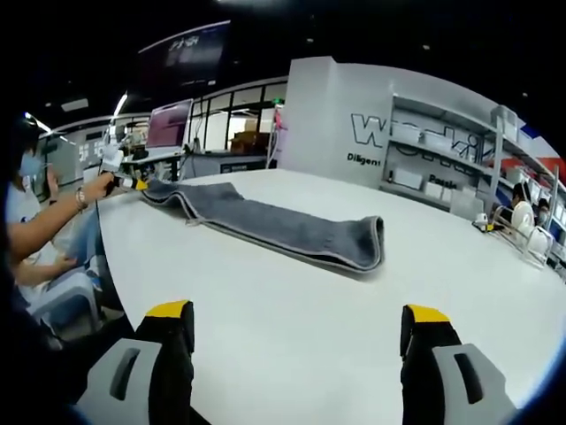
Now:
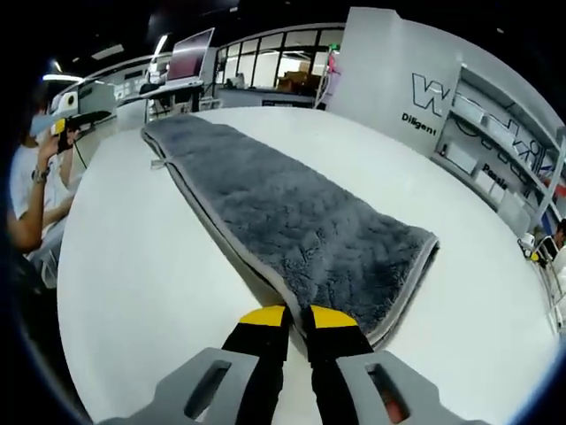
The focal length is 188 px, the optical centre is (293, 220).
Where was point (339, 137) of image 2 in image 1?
[306, 191]
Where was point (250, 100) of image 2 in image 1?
[210, 166]
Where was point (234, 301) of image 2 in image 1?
[304, 284]
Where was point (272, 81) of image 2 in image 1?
[223, 144]
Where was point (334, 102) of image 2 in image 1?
[284, 157]
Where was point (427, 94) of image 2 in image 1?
[367, 130]
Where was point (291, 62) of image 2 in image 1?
[238, 121]
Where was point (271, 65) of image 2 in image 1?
[221, 126]
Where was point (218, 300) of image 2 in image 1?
[296, 286]
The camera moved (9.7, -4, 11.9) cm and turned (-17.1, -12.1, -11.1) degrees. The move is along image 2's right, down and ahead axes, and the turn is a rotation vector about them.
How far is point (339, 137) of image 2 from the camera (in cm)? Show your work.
Match in image 1: (306, 191)
Lens distortion: too large to triangulate
Depth ≈ 51.8 cm
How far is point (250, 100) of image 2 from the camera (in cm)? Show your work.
Match in image 1: (210, 166)
Lens distortion: too large to triangulate
Depth ≈ 197.5 cm
